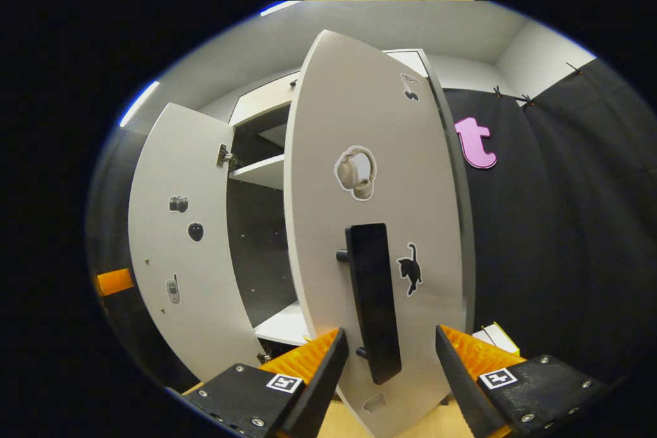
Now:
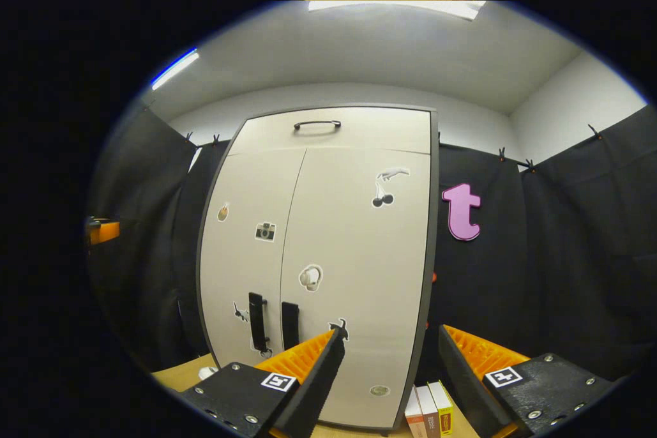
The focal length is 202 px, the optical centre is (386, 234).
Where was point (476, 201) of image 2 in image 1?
[485, 132]
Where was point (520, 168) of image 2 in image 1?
[518, 102]
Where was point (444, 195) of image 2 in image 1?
[455, 129]
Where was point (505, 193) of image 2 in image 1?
[511, 124]
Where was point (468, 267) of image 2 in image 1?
[497, 197]
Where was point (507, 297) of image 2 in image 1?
[543, 227]
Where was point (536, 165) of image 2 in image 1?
[533, 99]
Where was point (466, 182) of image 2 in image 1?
[470, 116]
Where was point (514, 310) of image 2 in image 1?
[552, 240]
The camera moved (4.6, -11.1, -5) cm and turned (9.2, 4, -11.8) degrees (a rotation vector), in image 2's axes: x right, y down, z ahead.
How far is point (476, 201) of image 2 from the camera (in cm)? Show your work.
In image 1: (485, 132)
Lens distortion: too large to triangulate
Estimated depth: about 75.7 cm
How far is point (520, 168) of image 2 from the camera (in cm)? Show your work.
In image 1: (518, 102)
Lens distortion: too large to triangulate
Estimated depth: about 86.1 cm
